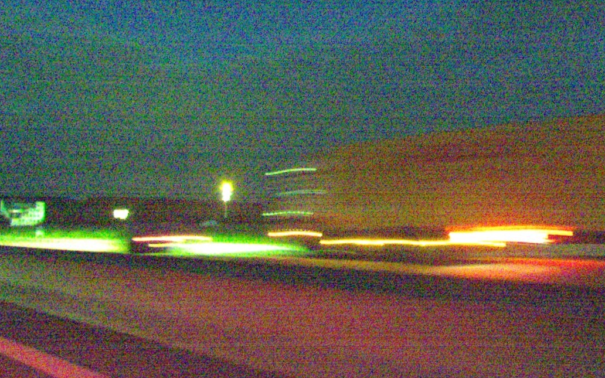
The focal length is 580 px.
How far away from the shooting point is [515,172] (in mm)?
15874

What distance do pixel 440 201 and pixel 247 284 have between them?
977cm

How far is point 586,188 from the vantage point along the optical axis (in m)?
14.6

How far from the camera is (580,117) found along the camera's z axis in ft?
47.8

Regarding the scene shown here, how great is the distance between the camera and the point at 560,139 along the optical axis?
14929mm

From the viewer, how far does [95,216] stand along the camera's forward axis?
261 feet

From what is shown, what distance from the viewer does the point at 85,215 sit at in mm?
81256

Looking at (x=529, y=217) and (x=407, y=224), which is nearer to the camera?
(x=529, y=217)

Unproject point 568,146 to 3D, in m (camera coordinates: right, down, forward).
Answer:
(6.99, -1.09, 14.76)

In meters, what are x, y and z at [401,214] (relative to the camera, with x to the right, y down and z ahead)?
(3.25, 0.81, 18.84)

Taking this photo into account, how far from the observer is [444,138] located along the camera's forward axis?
1768 cm

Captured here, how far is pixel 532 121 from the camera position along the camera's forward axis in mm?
15567

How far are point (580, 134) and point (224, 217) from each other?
4803 centimetres

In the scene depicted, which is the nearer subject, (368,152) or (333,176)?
(368,152)

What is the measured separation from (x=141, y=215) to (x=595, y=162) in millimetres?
60221

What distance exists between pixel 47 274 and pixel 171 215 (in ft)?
190

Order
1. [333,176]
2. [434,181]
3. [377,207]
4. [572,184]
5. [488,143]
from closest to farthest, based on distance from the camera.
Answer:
[572,184] → [488,143] → [434,181] → [377,207] → [333,176]

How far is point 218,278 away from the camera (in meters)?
10.0

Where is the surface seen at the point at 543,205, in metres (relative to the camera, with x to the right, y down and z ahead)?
(6.54, 0.44, 15.25)

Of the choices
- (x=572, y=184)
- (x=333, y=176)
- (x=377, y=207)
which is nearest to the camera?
(x=572, y=184)

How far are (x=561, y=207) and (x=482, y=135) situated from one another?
314 centimetres

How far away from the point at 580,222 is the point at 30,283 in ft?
40.9

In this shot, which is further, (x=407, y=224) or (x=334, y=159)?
(x=334, y=159)
